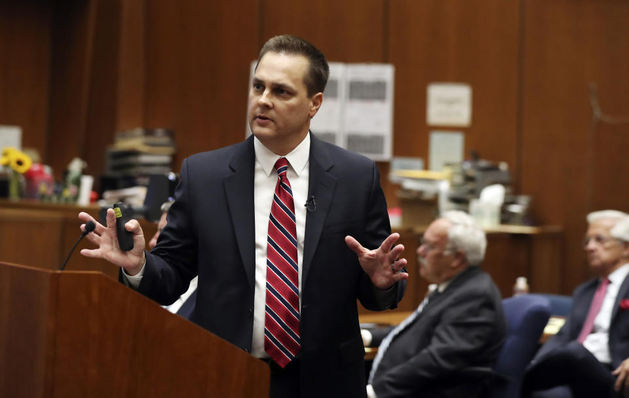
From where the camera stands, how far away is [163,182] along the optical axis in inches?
201

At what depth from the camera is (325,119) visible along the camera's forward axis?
38.2 ft

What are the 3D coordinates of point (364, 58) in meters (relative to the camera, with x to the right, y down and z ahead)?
(0.37, -1.05, 11.67)

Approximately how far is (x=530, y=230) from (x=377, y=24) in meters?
2.15

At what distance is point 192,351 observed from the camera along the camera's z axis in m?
2.98

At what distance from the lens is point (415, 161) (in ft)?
38.2

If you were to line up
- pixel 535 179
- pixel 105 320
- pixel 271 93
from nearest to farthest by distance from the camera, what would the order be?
1. pixel 105 320
2. pixel 271 93
3. pixel 535 179

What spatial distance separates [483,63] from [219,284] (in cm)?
819

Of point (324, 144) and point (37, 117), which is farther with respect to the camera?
point (37, 117)

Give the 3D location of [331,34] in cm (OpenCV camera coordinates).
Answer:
(12, -123, 1166)

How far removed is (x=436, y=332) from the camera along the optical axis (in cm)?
657

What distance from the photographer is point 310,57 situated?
3.76m

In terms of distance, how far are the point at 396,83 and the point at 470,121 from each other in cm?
62

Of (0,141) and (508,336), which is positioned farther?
(0,141)

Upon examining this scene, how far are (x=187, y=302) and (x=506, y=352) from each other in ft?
6.70

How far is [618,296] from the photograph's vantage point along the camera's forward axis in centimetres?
762

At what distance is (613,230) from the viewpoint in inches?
327

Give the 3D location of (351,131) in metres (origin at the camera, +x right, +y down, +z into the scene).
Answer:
(0.28, -0.50, 11.71)

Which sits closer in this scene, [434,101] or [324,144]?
[324,144]

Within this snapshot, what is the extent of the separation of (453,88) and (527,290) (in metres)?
2.35

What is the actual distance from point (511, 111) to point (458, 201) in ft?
4.04

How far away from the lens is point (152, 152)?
11.5m

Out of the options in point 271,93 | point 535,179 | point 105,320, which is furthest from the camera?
point 535,179
